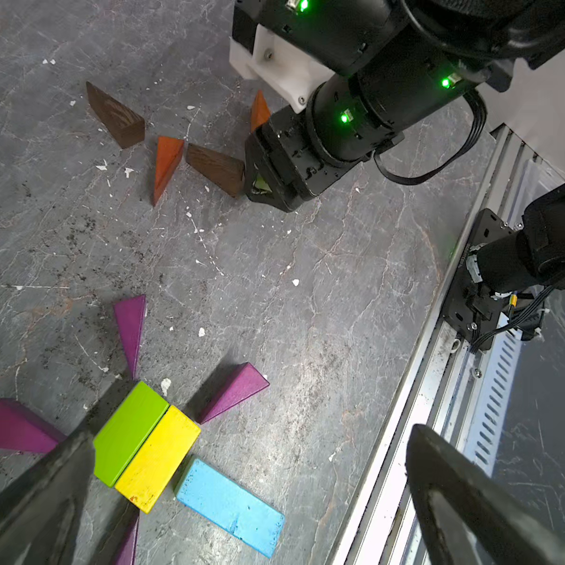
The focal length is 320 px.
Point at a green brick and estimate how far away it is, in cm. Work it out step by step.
Pixel: (136, 416)
Edges: (107, 421), (141, 445)
Size in pixels = √((141 - 107)² + (445 - 421)²) = 42 px
Physical size ≈ 2.8 cm
Depth = focal length × physical size / size in pixels = 320 × 2.8 / 42 = 21.3 cm
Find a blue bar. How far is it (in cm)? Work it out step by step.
Pixel: (209, 493)
Edges: (183, 476), (278, 537)
Size in pixels = √((278 - 183)² + (537 - 476)²) = 113 px
Physical size ≈ 8.7 cm
Depth = focal length × physical size / size in pixels = 320 × 8.7 / 113 = 24.6 cm
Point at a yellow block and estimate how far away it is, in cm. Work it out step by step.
Pixel: (143, 481)
Edges: (141, 446), (175, 470)
Size in pixels = √((175 - 141)² + (470 - 446)²) = 42 px
Physical size ≈ 2.9 cm
Depth = focal length × physical size / size in pixels = 320 × 2.9 / 42 = 22.1 cm
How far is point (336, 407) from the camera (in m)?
0.307
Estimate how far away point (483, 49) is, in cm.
14.2
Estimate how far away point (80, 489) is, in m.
0.089
